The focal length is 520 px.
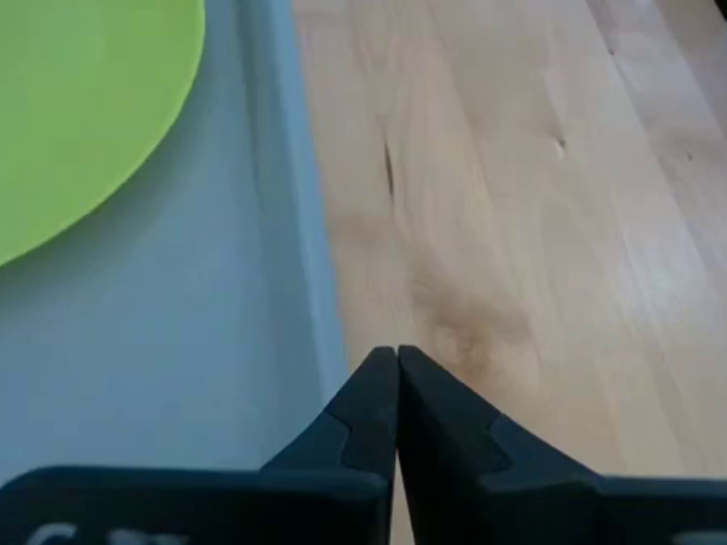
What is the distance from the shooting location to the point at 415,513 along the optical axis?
0.086 metres

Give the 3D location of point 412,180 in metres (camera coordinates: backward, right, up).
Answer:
(-0.228, 0.021, 0.040)

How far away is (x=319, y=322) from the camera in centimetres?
19.1

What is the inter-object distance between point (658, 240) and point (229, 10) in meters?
0.227

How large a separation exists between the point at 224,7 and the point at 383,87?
0.278 ft

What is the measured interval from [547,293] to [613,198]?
0.066m

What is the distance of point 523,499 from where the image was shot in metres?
0.047

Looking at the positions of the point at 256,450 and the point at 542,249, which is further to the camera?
the point at 542,249

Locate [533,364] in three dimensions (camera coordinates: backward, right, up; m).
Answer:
(-0.206, 0.066, -0.036)

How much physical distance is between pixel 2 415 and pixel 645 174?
0.287 metres

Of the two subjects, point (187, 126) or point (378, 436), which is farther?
point (187, 126)

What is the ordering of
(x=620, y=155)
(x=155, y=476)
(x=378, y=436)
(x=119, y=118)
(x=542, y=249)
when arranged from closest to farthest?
(x=155, y=476)
(x=378, y=436)
(x=119, y=118)
(x=542, y=249)
(x=620, y=155)

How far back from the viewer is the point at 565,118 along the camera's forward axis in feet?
0.864

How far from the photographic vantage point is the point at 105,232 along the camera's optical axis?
18.8 centimetres

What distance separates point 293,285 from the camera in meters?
0.195

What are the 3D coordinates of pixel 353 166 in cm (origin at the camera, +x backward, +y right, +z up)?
(-22.5, -0.5, 4.6)

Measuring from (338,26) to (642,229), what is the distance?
0.569ft

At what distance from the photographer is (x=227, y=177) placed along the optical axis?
0.681 ft

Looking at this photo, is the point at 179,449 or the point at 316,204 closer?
the point at 179,449

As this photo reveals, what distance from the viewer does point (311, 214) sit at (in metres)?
0.205

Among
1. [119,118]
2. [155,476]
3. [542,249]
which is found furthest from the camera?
[542,249]

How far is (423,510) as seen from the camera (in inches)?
3.19

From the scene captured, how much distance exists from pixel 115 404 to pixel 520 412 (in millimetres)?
143
